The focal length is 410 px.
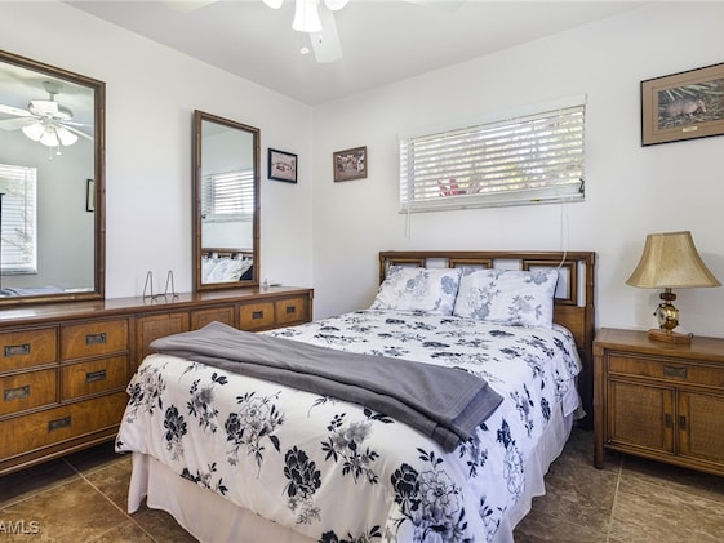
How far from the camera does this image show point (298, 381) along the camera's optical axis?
1321 millimetres

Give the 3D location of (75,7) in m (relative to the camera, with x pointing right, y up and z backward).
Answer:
(-1.68, 1.56, -2.40)

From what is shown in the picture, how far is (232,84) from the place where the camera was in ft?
10.8

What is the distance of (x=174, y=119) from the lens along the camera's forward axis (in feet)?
9.60

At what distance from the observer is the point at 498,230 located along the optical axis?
2.95 m

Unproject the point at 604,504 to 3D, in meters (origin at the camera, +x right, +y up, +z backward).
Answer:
(1.09, -1.05, -1.81)

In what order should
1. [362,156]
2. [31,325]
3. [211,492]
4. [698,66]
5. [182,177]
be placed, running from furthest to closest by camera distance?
[362,156]
[182,177]
[698,66]
[31,325]
[211,492]

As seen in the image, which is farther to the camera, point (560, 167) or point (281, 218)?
point (281, 218)

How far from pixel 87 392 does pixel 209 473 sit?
1.11 m

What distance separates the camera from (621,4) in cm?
238

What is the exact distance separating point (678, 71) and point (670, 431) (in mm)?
1966

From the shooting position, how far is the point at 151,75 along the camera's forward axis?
9.15 ft

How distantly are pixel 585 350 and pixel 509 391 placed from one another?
143 cm

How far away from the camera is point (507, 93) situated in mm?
2907

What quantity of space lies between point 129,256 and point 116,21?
1.47 metres

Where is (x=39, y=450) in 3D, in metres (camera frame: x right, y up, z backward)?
(-1.52, -0.85, -1.93)

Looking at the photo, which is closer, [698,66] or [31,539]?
[31,539]

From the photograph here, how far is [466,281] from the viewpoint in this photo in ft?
9.02

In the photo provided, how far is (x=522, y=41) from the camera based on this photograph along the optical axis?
2.80 metres

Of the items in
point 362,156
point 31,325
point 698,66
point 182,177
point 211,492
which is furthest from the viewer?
point 362,156

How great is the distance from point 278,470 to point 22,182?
214cm

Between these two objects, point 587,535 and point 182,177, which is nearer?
point 587,535

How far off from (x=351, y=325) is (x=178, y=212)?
1590mm
